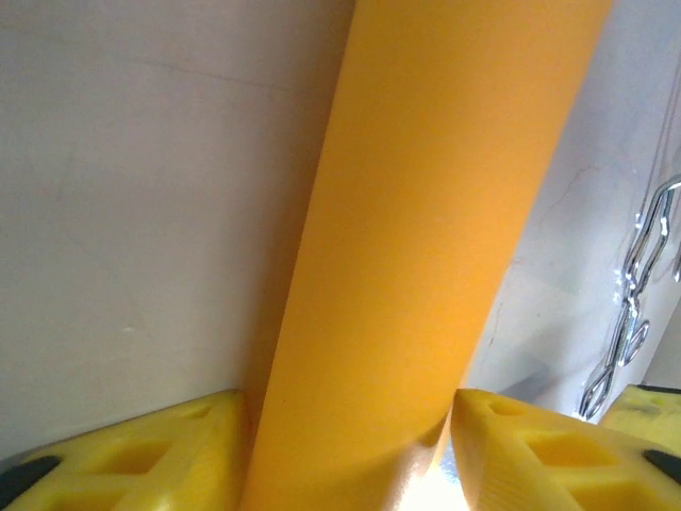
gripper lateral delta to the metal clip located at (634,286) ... right 202 mm
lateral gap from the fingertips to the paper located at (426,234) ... right 12 mm
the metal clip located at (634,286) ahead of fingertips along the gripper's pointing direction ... 184 mm
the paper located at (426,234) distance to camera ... 66 mm
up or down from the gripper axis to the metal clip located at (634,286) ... down
